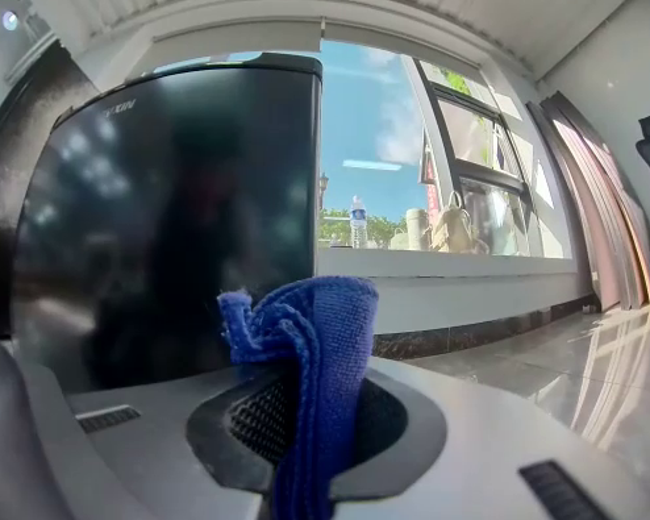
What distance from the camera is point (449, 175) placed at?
1.081 m

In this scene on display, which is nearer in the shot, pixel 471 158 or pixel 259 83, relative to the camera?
pixel 259 83

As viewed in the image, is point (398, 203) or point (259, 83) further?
point (398, 203)

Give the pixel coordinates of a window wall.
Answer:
[448,216]

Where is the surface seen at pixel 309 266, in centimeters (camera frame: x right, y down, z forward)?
(-1.0, 0.5, 13.8)

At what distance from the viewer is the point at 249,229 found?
12.9 cm

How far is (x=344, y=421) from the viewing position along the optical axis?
76 millimetres

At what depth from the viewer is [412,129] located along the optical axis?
4.145 ft

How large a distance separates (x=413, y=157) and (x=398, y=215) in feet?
1.589

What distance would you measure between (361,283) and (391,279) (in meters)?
0.623

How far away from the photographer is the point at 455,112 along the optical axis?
1358 millimetres

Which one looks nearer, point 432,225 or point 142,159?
point 142,159

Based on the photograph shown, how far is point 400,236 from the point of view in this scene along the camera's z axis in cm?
115.2

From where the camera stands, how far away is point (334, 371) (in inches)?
3.09

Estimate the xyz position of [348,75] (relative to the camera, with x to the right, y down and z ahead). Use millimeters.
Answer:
(198, -1492, 1249)

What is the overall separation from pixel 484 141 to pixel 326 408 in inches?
90.71

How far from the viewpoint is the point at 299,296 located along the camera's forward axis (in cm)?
9.4

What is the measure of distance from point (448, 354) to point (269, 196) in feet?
2.723
